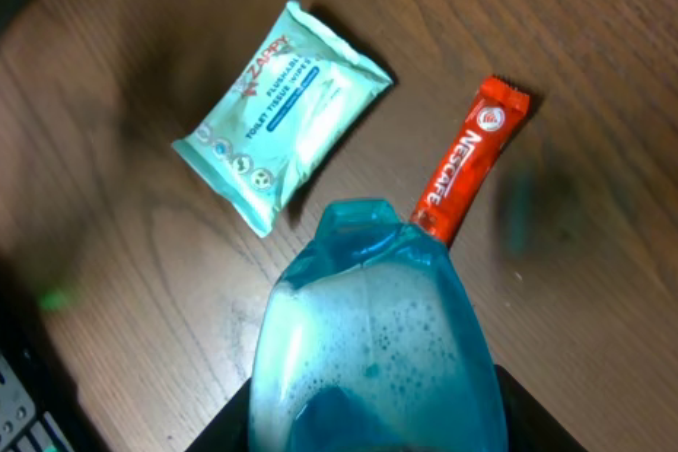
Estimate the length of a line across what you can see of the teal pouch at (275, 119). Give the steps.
Actual span: about 12.1 cm
Edges: (217, 191), (342, 39)
Apparent span = sqrt((342 - 217)^2 + (191 - 39)^2) = 197 px
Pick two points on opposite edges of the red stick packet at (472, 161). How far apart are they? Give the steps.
Actual span: about 2.6 cm
Edges: (450, 149), (489, 171)
Apparent span = sqrt((489 - 450)^2 + (171 - 149)^2) = 45 px
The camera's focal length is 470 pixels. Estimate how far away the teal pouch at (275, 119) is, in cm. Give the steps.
Distance from the camera = focal length * actual span / apparent span = 470 * 12.1 / 197 = 28.9 cm
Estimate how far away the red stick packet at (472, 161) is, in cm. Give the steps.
Distance from the camera = focal length * actual span / apparent span = 470 * 2.6 / 45 = 27.2 cm
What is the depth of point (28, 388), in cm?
36.6
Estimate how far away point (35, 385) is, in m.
0.37
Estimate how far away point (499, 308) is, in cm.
27.9
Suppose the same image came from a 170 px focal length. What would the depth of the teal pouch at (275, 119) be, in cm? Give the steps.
Distance from the camera = focal length * actual span / apparent span = 170 * 12.1 / 197 = 10.4 cm
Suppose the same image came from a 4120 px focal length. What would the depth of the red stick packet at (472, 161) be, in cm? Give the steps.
Distance from the camera = focal length * actual span / apparent span = 4120 * 2.6 / 45 = 238.0 cm
